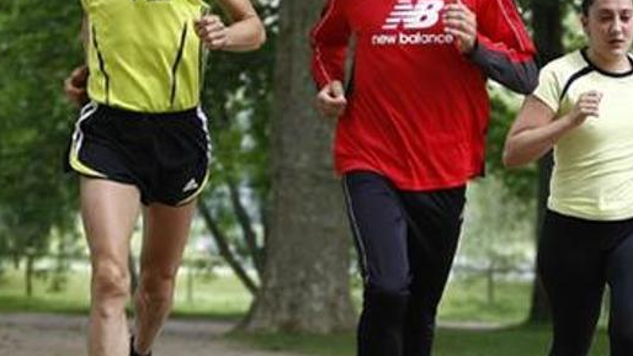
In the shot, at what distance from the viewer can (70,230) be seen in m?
53.9

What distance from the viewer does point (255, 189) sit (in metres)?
47.7

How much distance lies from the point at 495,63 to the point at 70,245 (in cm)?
5209

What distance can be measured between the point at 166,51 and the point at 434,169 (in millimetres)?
1146

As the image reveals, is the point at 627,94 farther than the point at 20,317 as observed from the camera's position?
No

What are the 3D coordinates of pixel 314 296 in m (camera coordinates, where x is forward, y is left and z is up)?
(28.24, 0.02, -1.52)

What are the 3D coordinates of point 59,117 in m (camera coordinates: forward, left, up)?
(40.10, 4.71, 1.11)

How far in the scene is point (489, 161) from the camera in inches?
1602

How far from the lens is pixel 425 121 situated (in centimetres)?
822

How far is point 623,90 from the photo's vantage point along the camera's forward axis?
8684 mm

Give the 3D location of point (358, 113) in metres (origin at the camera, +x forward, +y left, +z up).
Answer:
(8.26, -0.16, 0.24)

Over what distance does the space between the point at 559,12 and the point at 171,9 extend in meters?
25.2

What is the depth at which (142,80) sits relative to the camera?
8.54 m

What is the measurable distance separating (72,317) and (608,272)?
35.7 metres

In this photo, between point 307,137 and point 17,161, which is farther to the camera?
point 17,161

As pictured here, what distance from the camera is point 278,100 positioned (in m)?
28.3

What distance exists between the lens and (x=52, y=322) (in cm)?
3848

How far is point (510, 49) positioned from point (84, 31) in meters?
1.72

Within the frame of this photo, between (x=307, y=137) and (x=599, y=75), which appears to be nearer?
(x=599, y=75)

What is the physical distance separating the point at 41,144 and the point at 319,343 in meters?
16.0

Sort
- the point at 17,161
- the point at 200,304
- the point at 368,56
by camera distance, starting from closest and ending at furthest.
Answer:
the point at 368,56 → the point at 17,161 → the point at 200,304

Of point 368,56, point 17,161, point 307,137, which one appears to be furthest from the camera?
point 17,161

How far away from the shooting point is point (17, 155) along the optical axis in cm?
4213
